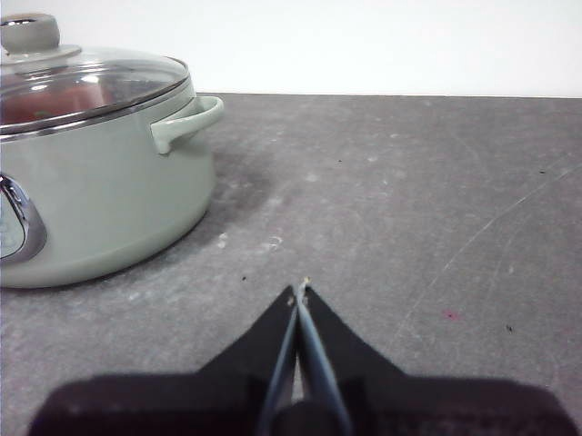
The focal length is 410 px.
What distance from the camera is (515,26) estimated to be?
636mm

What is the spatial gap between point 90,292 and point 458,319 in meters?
0.283

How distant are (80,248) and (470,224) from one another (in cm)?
32.7

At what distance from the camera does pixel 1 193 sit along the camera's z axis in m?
0.264

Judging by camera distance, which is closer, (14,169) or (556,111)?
(14,169)

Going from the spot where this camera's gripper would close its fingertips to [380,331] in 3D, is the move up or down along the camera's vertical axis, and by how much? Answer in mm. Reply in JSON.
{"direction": "down", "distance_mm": 53}

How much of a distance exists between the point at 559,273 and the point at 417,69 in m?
0.494

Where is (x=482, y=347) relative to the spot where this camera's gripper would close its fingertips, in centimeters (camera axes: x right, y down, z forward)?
(11.8, 5.8, 13.0)

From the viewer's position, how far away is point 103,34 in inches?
33.13

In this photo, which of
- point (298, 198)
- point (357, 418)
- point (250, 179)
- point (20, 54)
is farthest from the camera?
point (250, 179)

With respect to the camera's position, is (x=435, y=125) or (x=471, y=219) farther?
(x=435, y=125)

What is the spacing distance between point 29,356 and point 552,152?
56.0cm

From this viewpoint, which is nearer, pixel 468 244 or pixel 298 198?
pixel 468 244

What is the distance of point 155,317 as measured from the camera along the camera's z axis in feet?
0.998

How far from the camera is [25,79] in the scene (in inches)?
13.09

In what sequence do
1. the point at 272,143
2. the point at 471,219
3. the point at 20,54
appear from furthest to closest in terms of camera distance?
the point at 272,143
the point at 471,219
the point at 20,54

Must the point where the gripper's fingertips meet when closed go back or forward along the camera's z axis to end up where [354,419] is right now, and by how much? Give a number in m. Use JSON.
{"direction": "back", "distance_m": 0.069}

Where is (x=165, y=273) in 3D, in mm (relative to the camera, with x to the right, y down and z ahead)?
(-112, 48, 347)

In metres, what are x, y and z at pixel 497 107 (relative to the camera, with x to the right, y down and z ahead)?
(0.311, -0.170, 0.641)

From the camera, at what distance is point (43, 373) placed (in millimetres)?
266

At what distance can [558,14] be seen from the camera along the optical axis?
1.999 feet

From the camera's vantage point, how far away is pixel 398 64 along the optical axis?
714mm

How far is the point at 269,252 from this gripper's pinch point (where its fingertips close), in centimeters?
23.1

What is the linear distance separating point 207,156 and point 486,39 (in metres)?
0.520

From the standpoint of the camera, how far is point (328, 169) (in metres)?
0.499

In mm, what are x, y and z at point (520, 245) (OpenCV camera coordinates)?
(187, 25, 347)

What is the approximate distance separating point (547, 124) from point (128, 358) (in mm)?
587
